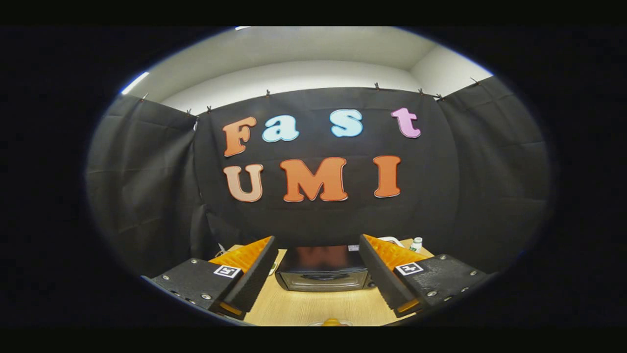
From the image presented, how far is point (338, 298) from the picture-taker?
1.555 feet

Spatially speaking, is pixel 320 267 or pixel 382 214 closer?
pixel 320 267

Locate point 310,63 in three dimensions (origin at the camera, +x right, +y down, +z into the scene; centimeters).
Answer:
(-6.8, -135.0, 113.3)

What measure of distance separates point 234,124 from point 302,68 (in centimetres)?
90.2

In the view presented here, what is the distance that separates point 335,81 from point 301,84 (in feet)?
0.973

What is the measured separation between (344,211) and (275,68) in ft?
5.336

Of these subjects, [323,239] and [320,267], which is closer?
[320,267]

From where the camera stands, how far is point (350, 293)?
1.640 feet

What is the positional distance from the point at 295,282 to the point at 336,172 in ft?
2.355

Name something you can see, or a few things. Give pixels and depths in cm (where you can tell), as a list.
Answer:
- green label (416, 243): 69.2 cm
- wooden table (294, 306)
- black toaster oven (322, 272): 51.9 cm

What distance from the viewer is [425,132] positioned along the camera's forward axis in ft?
2.974

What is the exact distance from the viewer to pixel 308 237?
98.7 cm

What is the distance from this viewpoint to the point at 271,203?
1.003 m

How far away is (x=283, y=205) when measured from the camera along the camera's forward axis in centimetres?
99.5

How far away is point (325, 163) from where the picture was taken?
0.960m

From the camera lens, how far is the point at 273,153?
0.984 m

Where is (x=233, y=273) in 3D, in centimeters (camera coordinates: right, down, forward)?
(-4.9, 6.0, 6.9)

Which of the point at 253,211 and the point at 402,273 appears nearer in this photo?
the point at 402,273
